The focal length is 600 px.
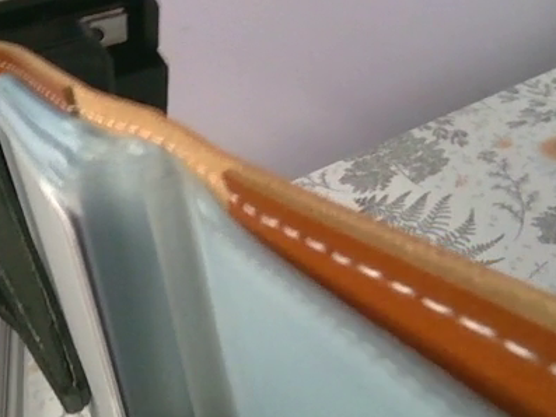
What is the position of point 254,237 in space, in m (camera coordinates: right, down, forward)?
(-0.003, 0.004, 0.075)

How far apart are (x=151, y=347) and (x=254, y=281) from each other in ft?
0.067

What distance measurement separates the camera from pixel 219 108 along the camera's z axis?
25.88 inches

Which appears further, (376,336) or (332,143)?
(332,143)

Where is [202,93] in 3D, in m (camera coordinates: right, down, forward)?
(-0.082, -0.122, 0.642)

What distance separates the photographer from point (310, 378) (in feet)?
0.236

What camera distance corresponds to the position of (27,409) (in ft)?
1.699

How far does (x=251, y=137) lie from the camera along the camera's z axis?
0.690m

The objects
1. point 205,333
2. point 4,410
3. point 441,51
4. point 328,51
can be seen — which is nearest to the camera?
point 205,333

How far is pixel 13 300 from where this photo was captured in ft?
0.404

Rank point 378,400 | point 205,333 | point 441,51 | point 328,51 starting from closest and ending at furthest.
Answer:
point 378,400 → point 205,333 → point 328,51 → point 441,51

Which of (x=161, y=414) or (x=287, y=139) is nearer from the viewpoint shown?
(x=161, y=414)

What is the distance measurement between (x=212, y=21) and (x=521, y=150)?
32.2 cm

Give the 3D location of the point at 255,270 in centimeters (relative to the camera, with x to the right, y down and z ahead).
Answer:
(-0.3, 0.8, 7.4)

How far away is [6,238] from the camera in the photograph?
0.401ft

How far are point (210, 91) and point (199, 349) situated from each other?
580 millimetres

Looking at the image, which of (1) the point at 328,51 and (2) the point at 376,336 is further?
(1) the point at 328,51

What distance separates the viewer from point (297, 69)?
2.181 feet

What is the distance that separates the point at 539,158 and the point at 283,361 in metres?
0.588

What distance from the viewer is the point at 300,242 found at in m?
0.069

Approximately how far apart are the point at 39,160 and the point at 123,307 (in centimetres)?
2.5

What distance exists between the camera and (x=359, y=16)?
65.6 cm

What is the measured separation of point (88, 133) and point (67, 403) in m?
0.074
